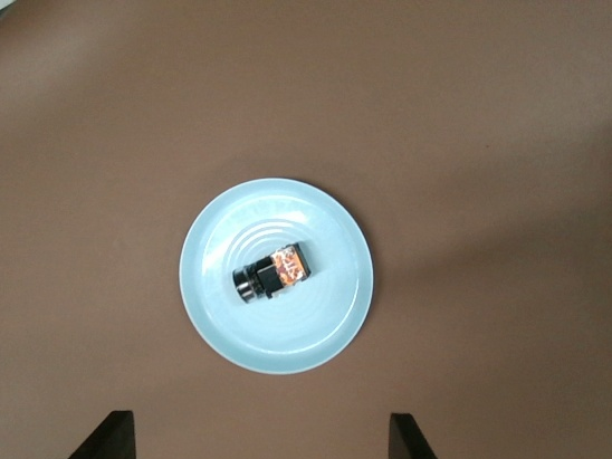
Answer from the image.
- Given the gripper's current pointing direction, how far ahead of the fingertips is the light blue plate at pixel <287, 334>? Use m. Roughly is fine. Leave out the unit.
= 0.26
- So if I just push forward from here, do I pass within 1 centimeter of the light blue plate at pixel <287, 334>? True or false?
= False.
